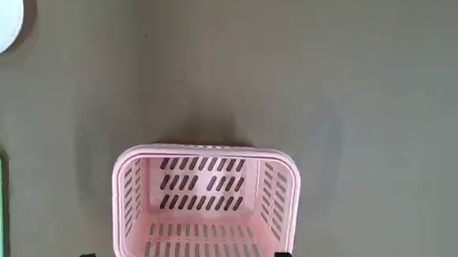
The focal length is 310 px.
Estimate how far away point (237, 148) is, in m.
0.459
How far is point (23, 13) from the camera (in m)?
0.514
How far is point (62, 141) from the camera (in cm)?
57.7
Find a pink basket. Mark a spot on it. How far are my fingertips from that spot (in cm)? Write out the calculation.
Where the fingertips would meet: at (188, 254), depth ≈ 15.6 cm
Pink basket: at (200, 209), depth ≈ 61.5 cm
Ahead = object depth - fingertip depth = 61.5 - 15.6 = 45.9 cm
Right of the fingertips ≈ -0.2 cm
Down from the fingertips ≈ 7.0 cm
Total distance = √(ahead² + right² + down²) = √(45.9² + (-0.2)² + 7.0²) = 46.4 cm
